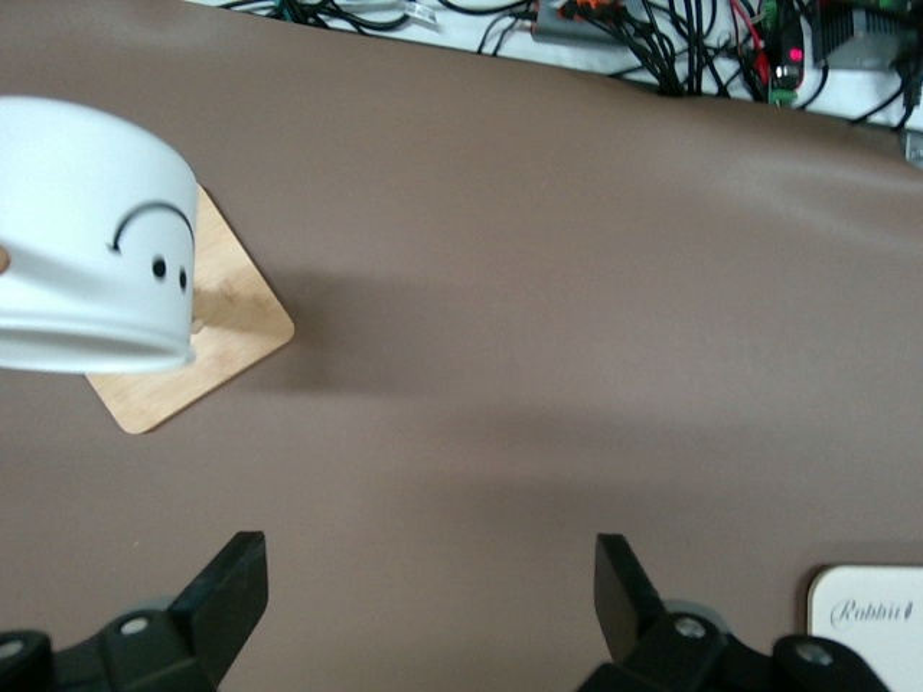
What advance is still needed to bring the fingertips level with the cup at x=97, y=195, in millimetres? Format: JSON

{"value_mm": 46}

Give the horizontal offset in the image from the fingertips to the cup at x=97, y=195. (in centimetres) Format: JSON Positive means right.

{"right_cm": -12.3}

